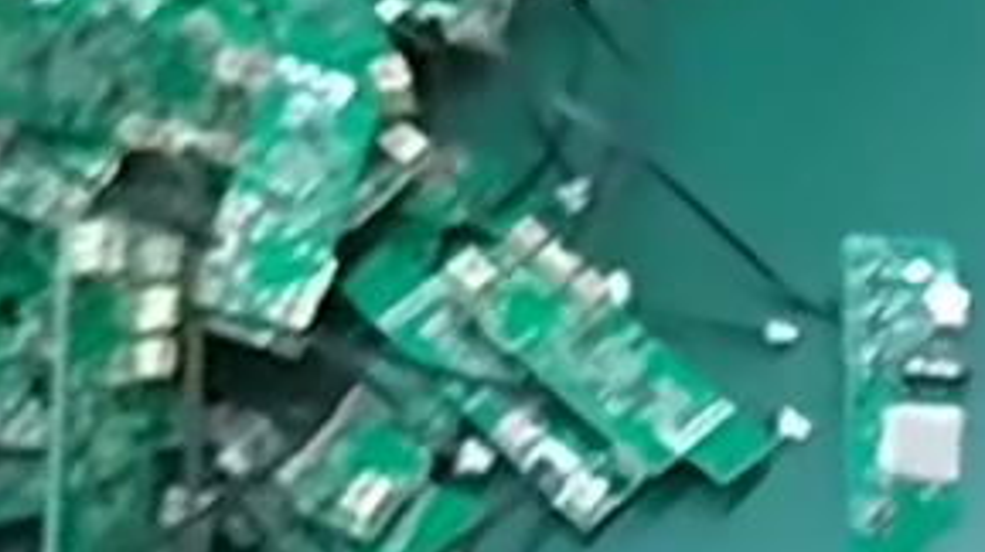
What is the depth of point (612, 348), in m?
0.403
